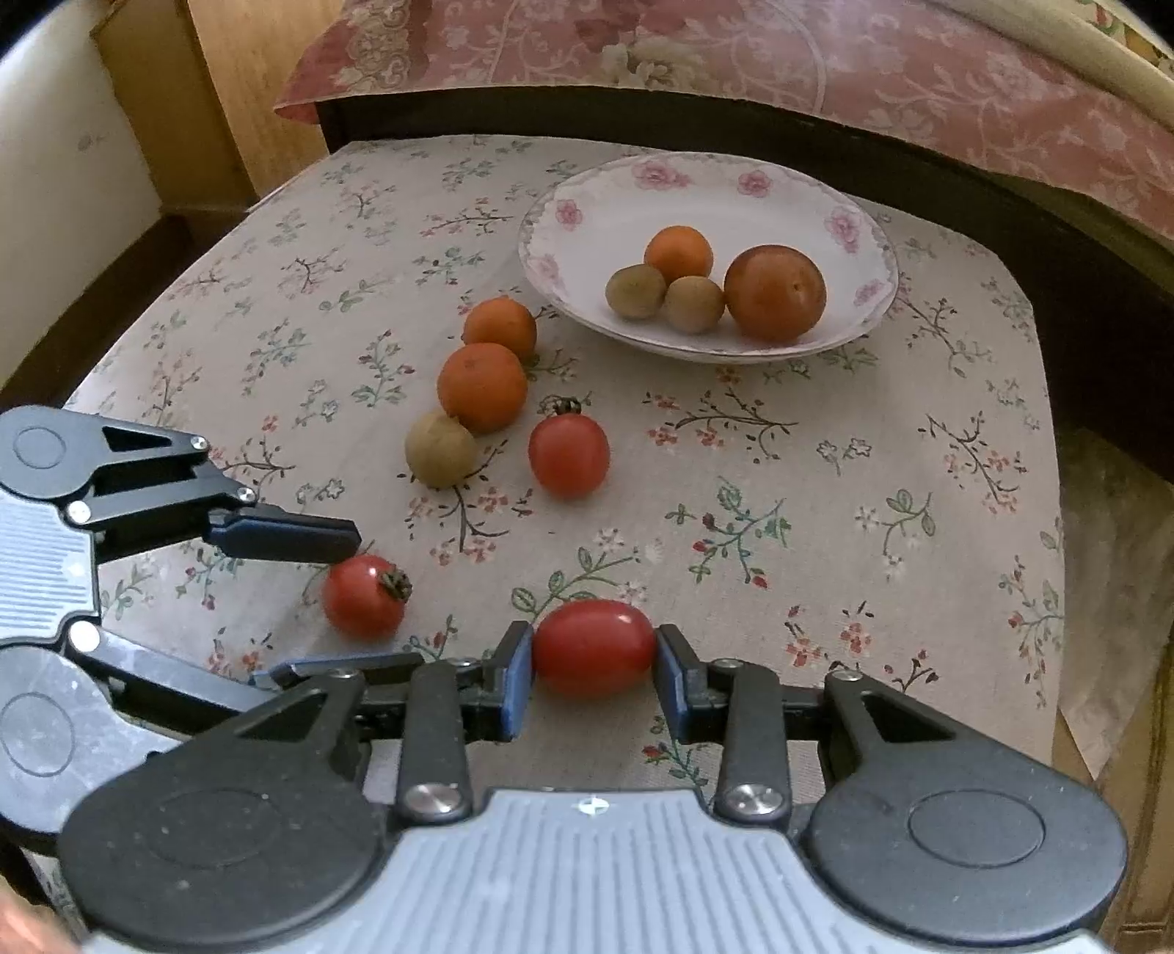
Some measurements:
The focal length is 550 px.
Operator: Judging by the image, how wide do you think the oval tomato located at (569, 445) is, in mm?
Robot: Probably around 30mm.
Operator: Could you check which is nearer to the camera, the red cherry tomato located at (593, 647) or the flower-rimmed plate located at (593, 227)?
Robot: The red cherry tomato, it seems.
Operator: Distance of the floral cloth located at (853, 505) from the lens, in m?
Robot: That's 0.19m.
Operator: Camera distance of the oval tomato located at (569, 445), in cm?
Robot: That's 19cm.
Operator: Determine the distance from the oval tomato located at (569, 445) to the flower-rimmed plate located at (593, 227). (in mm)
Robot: The distance is about 156mm.
